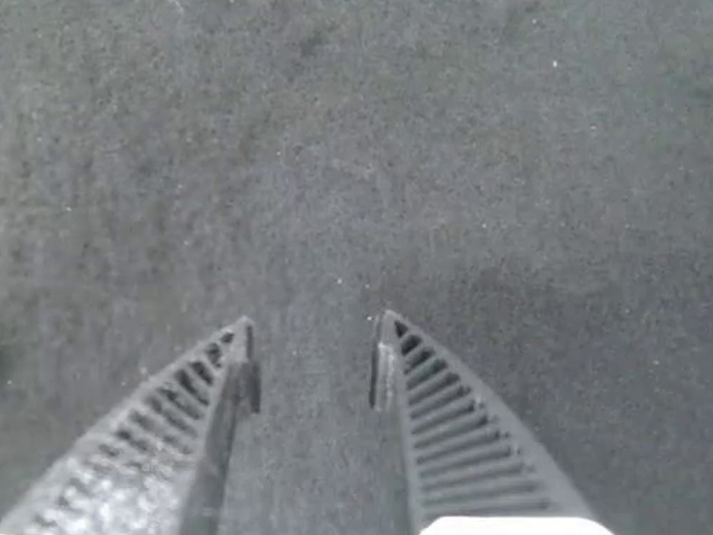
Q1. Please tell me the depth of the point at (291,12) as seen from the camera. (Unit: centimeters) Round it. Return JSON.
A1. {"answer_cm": 18}

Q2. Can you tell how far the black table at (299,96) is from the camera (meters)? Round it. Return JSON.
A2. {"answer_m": 0.18}

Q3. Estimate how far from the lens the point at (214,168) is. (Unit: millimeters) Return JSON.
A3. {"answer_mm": 172}

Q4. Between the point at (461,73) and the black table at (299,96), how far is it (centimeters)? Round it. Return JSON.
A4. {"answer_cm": 4}

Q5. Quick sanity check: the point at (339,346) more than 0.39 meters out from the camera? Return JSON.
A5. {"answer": false}

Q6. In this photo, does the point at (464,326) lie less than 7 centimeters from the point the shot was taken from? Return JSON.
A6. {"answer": false}

